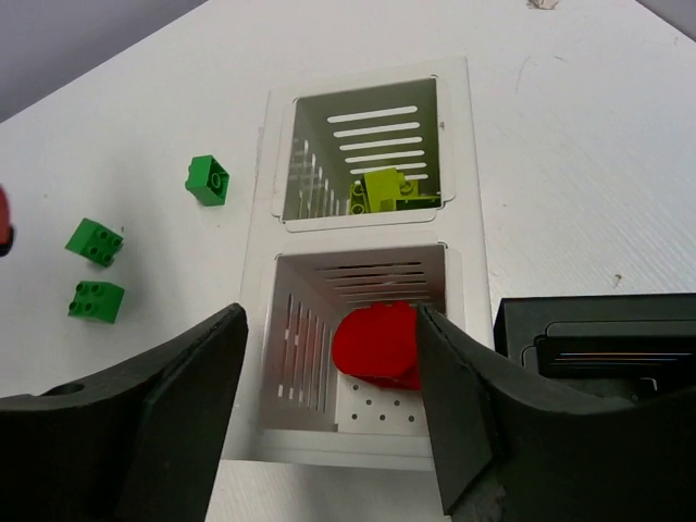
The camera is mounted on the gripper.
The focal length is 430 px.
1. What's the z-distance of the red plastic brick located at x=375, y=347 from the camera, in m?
0.229 m.
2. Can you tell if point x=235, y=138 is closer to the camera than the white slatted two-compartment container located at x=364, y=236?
Nope.
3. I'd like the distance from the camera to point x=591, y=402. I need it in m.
0.068 m.
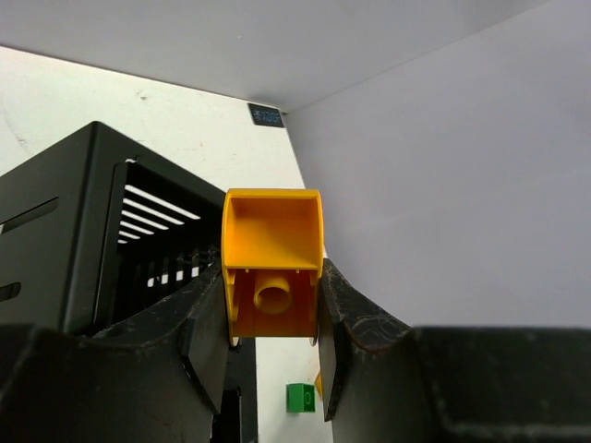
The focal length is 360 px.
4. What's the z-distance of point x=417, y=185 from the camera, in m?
0.625 m.
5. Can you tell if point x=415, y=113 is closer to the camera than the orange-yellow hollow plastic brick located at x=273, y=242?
Nope.
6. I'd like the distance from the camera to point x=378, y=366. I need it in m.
0.046 m.
